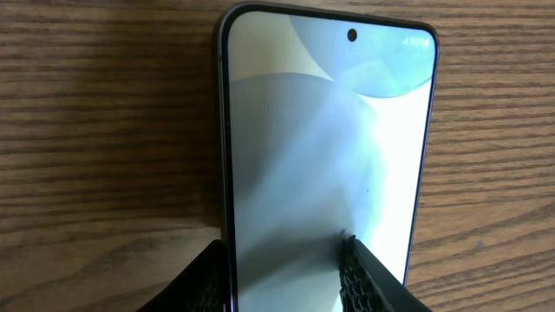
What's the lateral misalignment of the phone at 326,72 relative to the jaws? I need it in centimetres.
right 1.4 centimetres
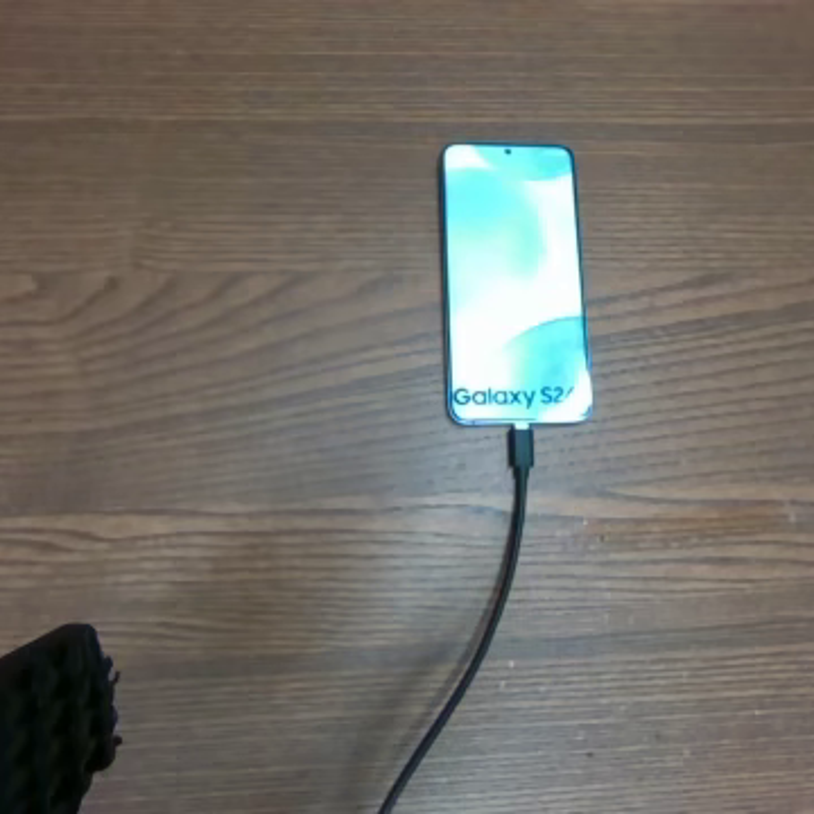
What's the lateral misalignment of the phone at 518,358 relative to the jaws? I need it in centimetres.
right 2.7 centimetres
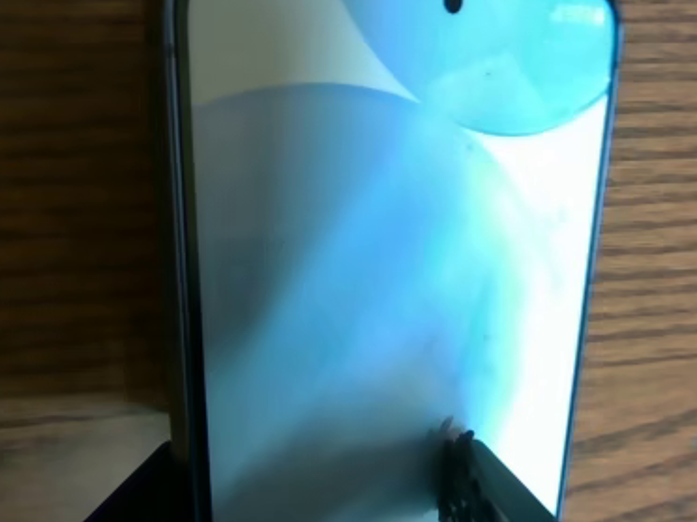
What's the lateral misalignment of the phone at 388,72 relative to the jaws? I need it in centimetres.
right 1.1 centimetres
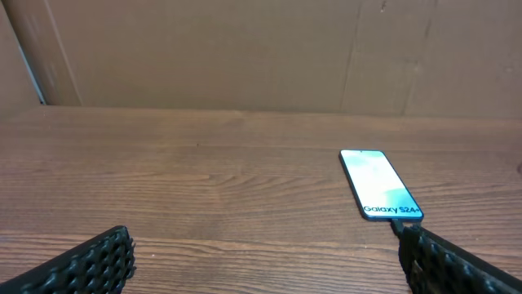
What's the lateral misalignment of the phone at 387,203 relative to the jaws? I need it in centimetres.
right 16.4 centimetres
